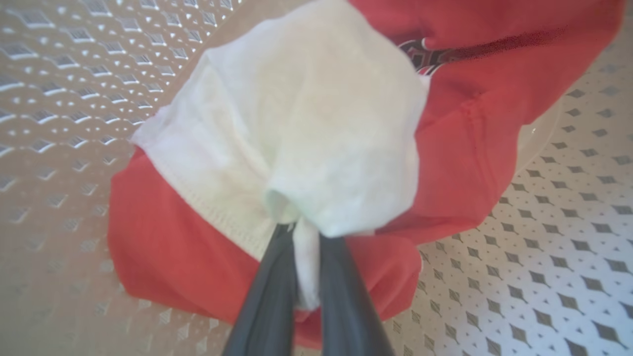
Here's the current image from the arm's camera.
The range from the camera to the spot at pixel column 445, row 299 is 142 millimetres.
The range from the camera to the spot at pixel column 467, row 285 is 139 millimetres.
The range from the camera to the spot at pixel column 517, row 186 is 155 millimetres.
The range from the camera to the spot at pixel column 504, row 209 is 154 millimetres.
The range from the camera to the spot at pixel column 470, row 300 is 133 millimetres.
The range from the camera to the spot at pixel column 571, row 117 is 124 millimetres.
